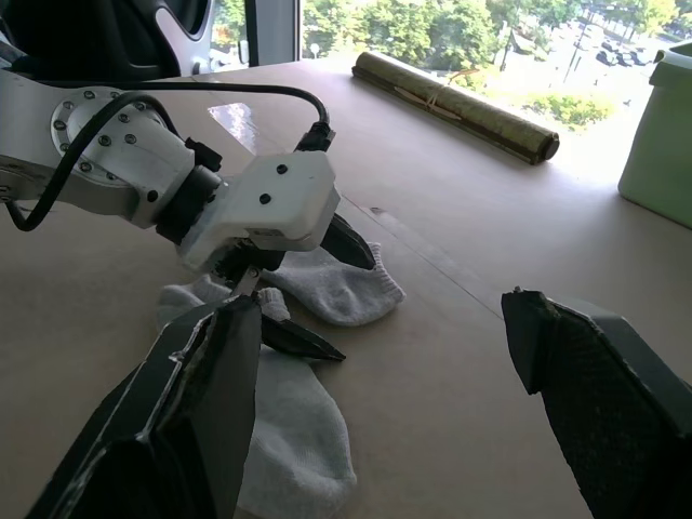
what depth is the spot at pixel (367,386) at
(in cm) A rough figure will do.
It's about 23 cm away.

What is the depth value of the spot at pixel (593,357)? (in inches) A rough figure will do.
I'd say 3 in.

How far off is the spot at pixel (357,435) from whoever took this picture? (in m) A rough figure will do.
It's about 0.21 m away.

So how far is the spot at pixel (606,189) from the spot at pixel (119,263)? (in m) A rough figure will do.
I get 0.45 m.

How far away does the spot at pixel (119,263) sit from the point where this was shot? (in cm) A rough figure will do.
29 cm from the camera.

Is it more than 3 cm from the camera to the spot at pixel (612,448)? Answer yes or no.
Yes.

